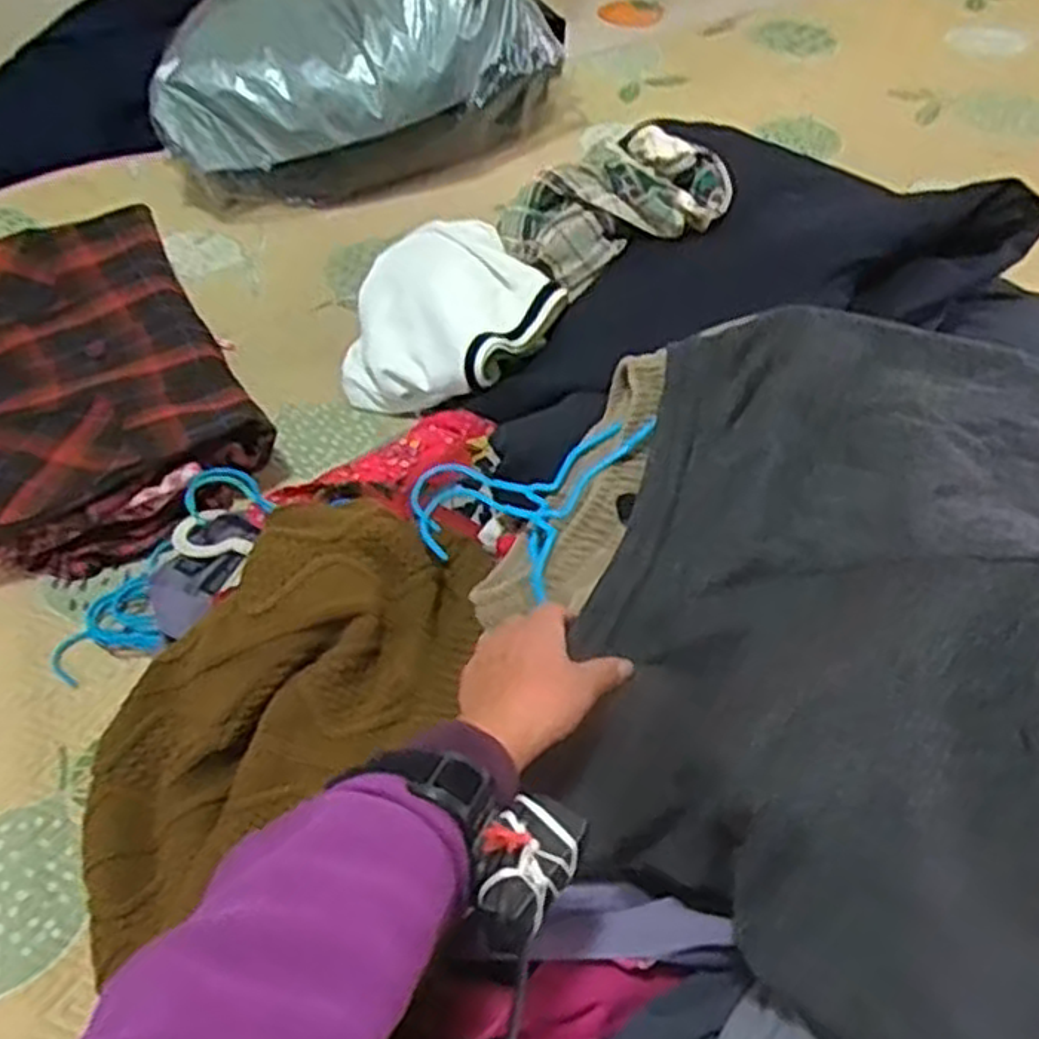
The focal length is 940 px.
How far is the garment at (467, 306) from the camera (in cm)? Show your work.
Edges: (356, 305), (566, 303)
Real size ≈ 21.7 cm
Apparent size = √((566 − 356)² + (305 − 303)²) = 210 px
Depth = focal length × real size ÷ apparent size = 940 × 21.7 ÷ 210 = 97.1 cm
